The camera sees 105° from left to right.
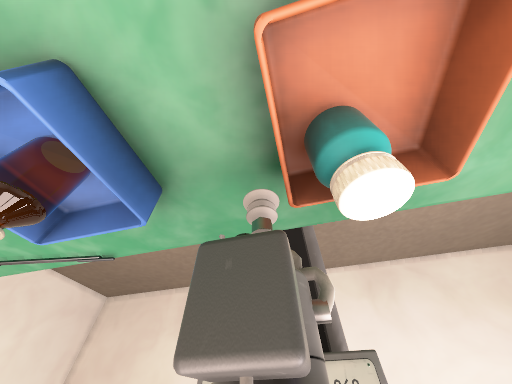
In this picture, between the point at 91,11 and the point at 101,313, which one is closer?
the point at 91,11

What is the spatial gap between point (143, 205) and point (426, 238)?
6.830 feet

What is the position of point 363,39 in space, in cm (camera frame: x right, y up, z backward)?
(5.4, 7.7, -9.9)

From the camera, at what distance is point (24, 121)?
0.124 metres

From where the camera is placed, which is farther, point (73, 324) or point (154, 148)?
point (73, 324)

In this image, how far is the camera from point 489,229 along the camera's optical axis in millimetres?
1521

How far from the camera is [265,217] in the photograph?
0.121m

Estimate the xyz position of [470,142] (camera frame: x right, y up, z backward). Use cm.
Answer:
(11.0, 2.5, -10.2)

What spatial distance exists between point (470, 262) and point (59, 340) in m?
3.649

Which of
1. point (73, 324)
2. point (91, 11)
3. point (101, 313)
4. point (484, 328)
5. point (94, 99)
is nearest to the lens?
point (91, 11)

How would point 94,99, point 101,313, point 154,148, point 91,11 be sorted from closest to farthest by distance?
point 91,11 < point 94,99 < point 154,148 < point 101,313

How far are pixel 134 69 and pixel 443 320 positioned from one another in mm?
2190

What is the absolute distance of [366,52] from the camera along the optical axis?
0.103 metres

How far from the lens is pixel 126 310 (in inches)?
83.17

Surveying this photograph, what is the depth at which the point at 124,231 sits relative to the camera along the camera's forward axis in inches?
8.16

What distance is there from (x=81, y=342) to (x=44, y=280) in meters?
0.738

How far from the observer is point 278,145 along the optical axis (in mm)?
100

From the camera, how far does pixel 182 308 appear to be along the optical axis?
1977mm

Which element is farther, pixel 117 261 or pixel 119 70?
pixel 117 261

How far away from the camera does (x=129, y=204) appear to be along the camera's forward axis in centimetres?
12.8

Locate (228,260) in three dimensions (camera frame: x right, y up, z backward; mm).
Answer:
(-9, -21, -62)

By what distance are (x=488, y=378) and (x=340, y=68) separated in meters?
2.117

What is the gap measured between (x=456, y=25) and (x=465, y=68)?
0.021 m
